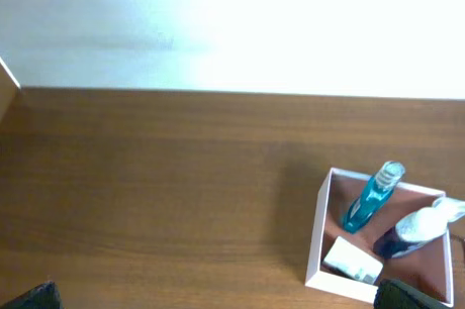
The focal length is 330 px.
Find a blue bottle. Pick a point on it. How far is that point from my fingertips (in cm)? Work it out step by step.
Where the fingertips would meet: at (220, 298), depth ≈ 9.5 cm
Blue bottle: at (374, 197), depth ≈ 50.4 cm
Forward = object depth − fingertip depth = 50.4 − 9.5 = 40.9 cm
Right of the fingertips ≈ 23.2 cm
Down from the fingertips ≈ -1.1 cm
Straight-line distance = √(forward² + right² + down²) = √(40.9² + 23.2² + (-1.1)²) = 47.0 cm
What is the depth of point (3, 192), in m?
0.671
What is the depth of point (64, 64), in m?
0.757
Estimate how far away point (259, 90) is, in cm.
79.7
